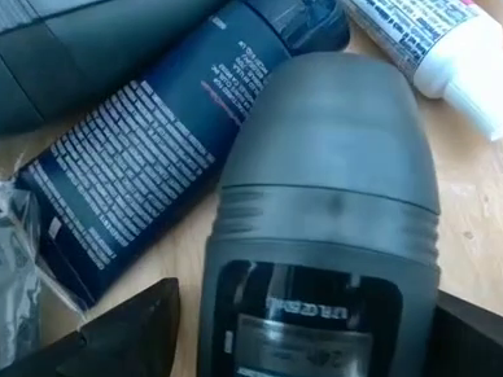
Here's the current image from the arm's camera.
Using pixel coordinates with the origin at the top-left corner, does the dark deodorant bottle @ (322, 267) have a smaller x value than the white printed tube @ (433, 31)?
yes
From the viewpoint of someone looking back toward the camera, is the white printed tube on their right or left?
left
Scanning the photo bottom row first and moving up, which gets encountered later, the white printed tube or the dark deodorant bottle @ (322, 267)?
the white printed tube
